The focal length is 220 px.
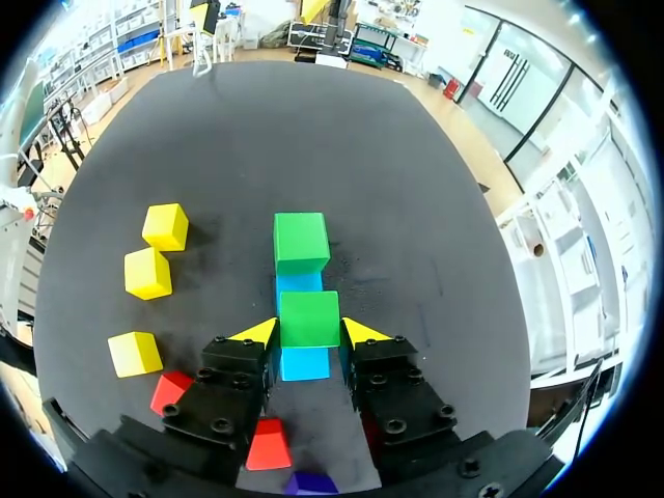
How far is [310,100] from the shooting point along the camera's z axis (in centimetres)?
31.0

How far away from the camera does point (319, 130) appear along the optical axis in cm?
27.1

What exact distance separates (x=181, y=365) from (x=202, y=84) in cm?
45.7

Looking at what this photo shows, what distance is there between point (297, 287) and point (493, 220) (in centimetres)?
32.7

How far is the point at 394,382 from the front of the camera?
6.4cm

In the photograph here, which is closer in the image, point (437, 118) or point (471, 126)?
point (437, 118)

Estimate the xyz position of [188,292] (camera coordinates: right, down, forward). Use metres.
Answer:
(-0.104, 0.040, 0.151)

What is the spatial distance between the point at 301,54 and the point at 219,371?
336.1 centimetres

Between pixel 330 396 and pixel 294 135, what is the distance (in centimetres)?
28.3

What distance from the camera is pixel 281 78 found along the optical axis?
0.34 metres

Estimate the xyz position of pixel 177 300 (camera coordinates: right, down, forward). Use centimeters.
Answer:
(-11.2, 4.7, 14.6)

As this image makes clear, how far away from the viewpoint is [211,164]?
0.696 feet

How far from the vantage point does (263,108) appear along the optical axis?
277 millimetres

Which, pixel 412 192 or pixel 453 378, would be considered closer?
pixel 453 378

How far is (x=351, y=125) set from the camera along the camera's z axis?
0.29m

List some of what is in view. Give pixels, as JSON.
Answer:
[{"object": "purple cube", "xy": [309, 482]}]

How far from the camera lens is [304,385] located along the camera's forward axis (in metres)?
0.14

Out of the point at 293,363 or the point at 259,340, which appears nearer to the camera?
the point at 259,340
